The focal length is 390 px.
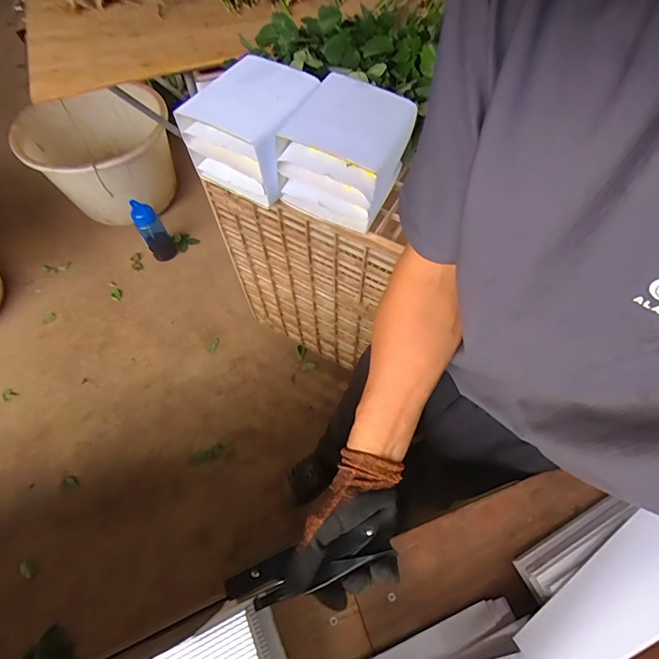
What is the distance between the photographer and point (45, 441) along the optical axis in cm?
133.5

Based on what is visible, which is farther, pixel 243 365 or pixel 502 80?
pixel 243 365

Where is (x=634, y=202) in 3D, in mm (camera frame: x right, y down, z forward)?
(142, -59, 183)

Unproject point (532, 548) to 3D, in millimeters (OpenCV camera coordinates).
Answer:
(230, 247, 443)

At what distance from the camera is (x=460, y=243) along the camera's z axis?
30.8 cm

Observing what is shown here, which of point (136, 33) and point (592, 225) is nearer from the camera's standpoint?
point (592, 225)

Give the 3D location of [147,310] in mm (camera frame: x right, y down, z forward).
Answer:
(-723, -74, 1559)

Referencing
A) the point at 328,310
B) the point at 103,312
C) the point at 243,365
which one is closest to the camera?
the point at 328,310

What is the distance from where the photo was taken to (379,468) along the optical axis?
37.7 cm

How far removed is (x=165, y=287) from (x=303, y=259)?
3.002 ft

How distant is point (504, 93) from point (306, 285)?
2.733ft

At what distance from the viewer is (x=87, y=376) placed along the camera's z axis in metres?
1.435

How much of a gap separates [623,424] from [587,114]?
8.21 inches

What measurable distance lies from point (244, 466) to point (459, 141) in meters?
1.176

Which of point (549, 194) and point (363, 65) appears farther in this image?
point (363, 65)

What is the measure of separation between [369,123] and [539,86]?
53.5 centimetres

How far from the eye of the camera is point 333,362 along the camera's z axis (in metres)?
1.366

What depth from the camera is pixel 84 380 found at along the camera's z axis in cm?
142.8

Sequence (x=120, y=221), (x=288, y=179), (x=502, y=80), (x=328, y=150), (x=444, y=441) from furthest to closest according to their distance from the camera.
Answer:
1. (x=120, y=221)
2. (x=288, y=179)
3. (x=328, y=150)
4. (x=444, y=441)
5. (x=502, y=80)

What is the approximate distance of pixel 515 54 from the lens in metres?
0.191

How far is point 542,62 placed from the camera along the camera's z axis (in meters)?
0.187

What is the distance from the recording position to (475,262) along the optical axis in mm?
298

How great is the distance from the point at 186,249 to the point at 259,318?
0.536 m
